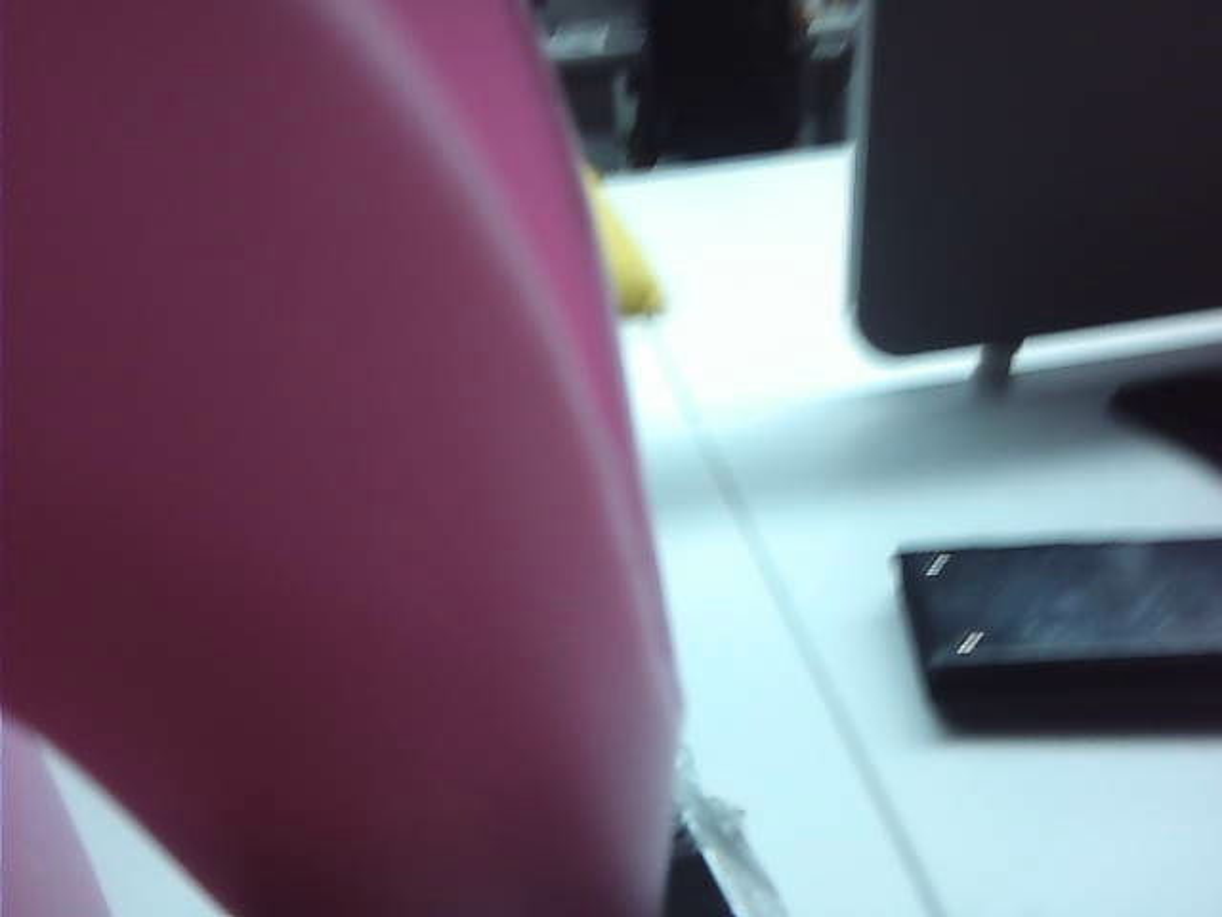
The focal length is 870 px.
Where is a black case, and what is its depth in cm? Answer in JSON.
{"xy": [1041, 631], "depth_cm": 32.5}
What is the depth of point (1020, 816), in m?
0.289
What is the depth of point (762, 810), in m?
0.302
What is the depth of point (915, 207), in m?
0.509
